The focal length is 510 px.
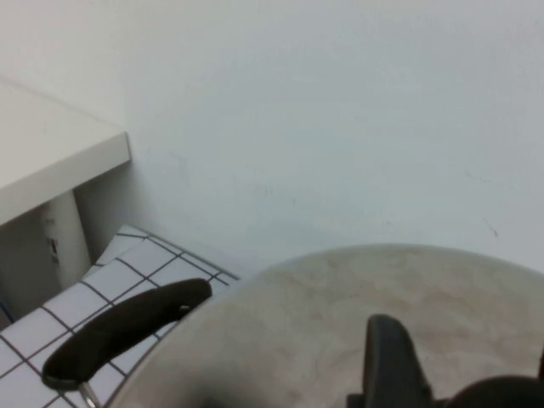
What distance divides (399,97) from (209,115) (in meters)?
0.176

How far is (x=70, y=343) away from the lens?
218mm

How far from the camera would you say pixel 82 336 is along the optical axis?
0.728ft

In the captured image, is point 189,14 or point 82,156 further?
point 82,156

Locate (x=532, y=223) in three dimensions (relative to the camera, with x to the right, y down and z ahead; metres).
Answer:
(0.158, 0.005, 0.314)

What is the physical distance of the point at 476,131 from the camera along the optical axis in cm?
31.1

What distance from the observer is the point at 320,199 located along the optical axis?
40.4cm

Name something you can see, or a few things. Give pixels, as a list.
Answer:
- lid (323, 323)

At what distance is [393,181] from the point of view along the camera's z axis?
1.172 ft

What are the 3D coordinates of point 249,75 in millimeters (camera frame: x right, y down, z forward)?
(-16, -108, 399)

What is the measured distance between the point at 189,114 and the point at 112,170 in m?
0.172

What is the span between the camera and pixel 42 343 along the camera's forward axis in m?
0.401

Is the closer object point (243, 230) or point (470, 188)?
point (470, 188)

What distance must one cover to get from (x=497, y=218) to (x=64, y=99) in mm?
471

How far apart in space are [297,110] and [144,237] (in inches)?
9.77

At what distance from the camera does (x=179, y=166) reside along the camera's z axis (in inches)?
19.66

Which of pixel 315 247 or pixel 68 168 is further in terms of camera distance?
pixel 68 168

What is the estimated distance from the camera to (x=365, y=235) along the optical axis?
39.5cm
